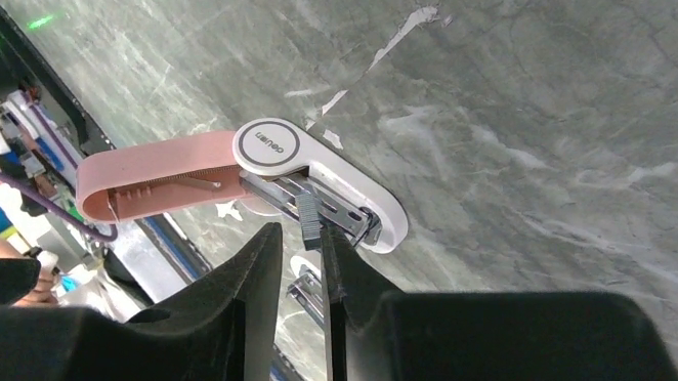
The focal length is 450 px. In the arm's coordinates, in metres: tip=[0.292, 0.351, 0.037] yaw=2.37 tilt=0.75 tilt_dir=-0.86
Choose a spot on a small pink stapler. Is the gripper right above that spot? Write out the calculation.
Small pink stapler: at (264, 162)
Going straight down, the gripper lands at: (324, 213)
Error right in the picture ≈ -0.021 m
Error up in the picture ≈ 0.016 m
Picture right, in the arm's axes = (cos(yaw), sin(yaw)) = (cos(2.37), sin(2.37)) = (-0.717, 0.697)
Picture up, in the arm's axes = (-sin(yaw), cos(yaw)) = (-0.697, -0.717)
Move = error right · picture right + error up · picture up = -0.021 · (-0.717, 0.697) + 0.016 · (-0.697, -0.717) = (0.004, -0.026) m
New position = tip + move = (0.292, 0.351) + (0.004, -0.026) = (0.296, 0.325) m
Distance to move = √(0.004² + (-0.026)²) = 0.026 m
Lined up (within 0.02 m)? 0.026 ≥ 0.02, so no
